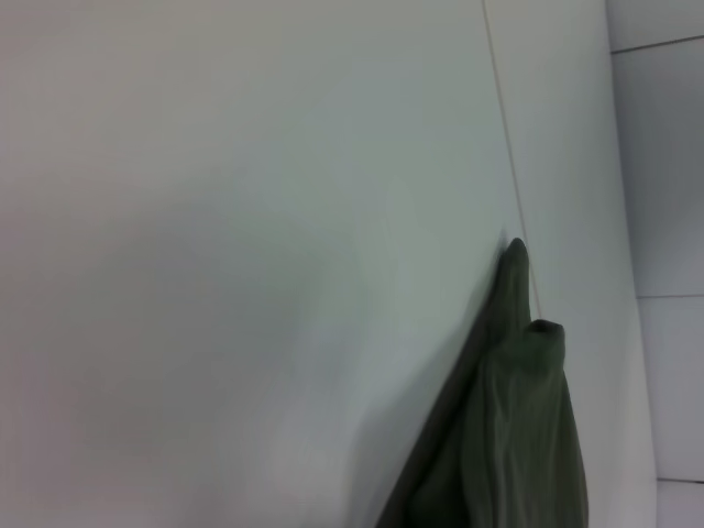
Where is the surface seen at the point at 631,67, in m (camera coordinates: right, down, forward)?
(0.366, -0.255, 0.861)

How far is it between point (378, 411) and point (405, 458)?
0.088ft

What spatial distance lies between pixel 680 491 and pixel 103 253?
4.198ft

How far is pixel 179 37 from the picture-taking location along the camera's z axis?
0.139 meters

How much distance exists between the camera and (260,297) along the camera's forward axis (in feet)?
0.519

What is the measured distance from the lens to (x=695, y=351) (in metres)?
1.044

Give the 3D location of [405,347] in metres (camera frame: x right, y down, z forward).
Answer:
(0.022, 0.028, 0.237)

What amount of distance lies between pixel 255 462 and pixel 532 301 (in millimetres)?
302

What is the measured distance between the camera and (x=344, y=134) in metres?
0.204

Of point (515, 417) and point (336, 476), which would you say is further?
point (515, 417)

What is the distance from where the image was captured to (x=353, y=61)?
0.212 metres

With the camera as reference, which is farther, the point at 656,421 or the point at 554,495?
the point at 656,421

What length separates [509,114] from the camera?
390mm

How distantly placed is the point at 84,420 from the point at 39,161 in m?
0.043

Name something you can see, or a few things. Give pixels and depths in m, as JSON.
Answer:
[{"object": "navy green shirt", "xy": [516, 439], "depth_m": 0.277}]

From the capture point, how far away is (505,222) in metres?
0.371

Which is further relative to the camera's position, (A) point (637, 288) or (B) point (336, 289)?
(A) point (637, 288)

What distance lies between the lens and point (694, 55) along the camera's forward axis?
82.8 centimetres
